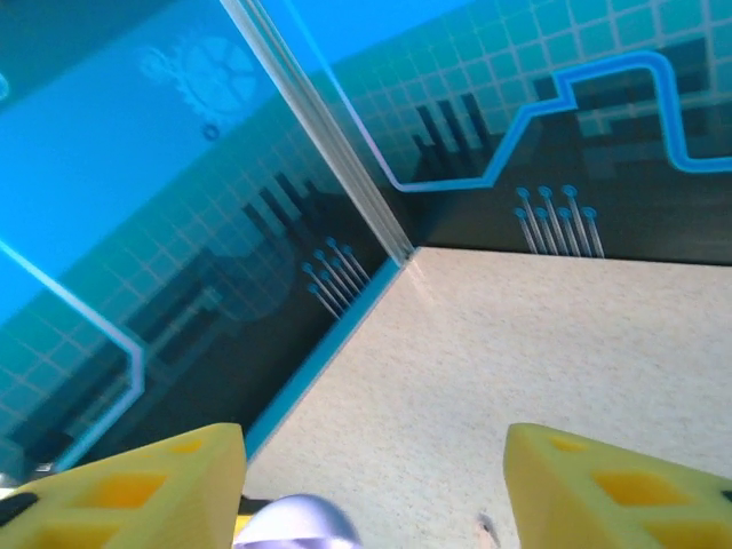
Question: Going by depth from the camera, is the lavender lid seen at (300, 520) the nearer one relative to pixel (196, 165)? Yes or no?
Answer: yes

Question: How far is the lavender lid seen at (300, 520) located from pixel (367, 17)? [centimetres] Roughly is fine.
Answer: 66 cm

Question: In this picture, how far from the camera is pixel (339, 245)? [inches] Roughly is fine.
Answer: 36 in

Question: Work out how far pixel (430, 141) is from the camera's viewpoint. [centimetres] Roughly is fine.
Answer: 73 cm

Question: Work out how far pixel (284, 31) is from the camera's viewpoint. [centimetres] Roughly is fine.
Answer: 75 cm

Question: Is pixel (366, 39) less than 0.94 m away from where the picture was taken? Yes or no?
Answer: yes

